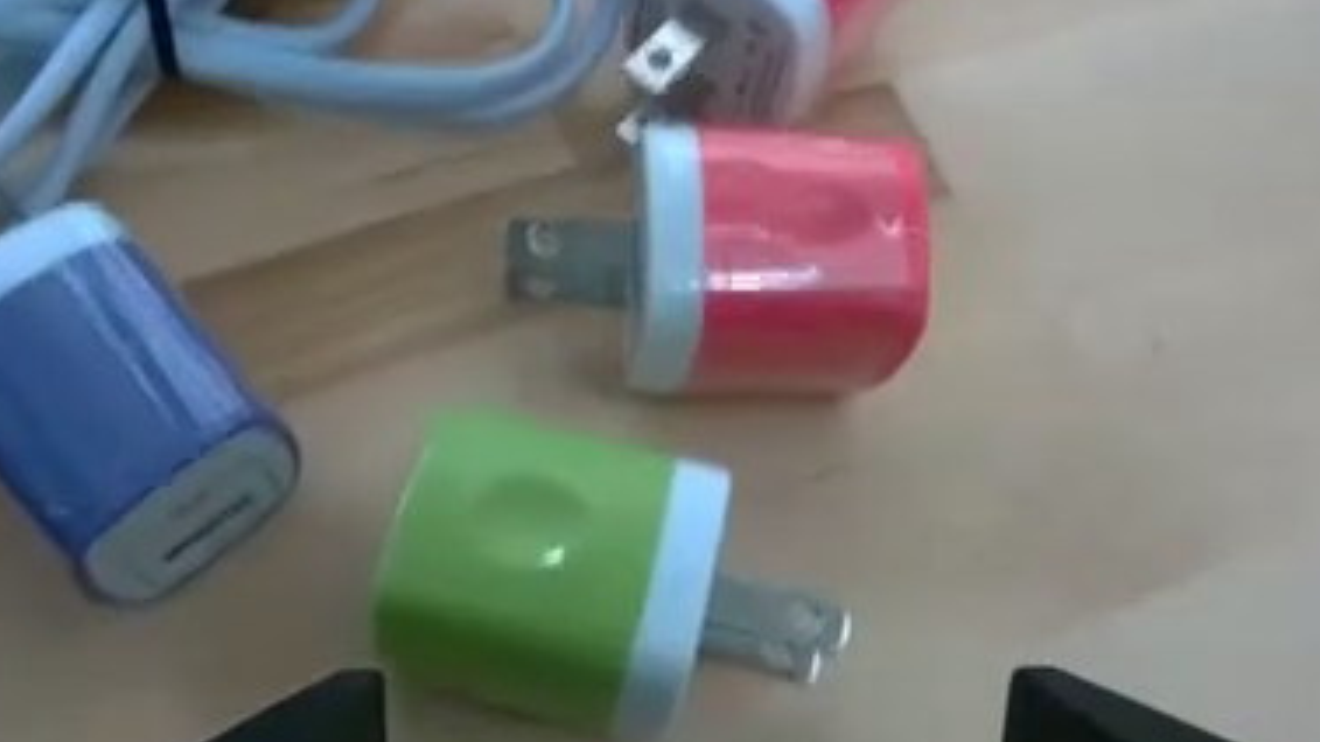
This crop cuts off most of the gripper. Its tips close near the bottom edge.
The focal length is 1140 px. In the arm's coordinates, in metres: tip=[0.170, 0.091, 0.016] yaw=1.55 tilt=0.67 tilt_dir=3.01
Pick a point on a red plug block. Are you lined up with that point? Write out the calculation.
Red plug block: at (768, 271)
Where the gripper would land, going straight down: (682, 729)
Offset right in the picture: about 0.010 m
Offset up in the picture: about 0.052 m
Picture right, in the arm's axes = (cos(yaw), sin(yaw)) = (cos(1.55), sin(1.55)) = (0.021, 1.000)
Picture up, in the arm's axes = (-sin(yaw), cos(yaw)) = (-1.000, 0.021)
Move = offset right * picture right + offset up * picture up = 0.010 * (0.021, 1.000) + 0.052 * (-1.000, 0.021) = (-0.052, 0.011) m
New position = tip + move = (0.170, 0.091) + (-0.052, 0.011) = (0.118, 0.102) m
Length of the move = sqrt((-0.052)^2 + 0.011^2) = 0.053 m
Lined up (within 0.02 m)? 0.053 >= 0.02, so no
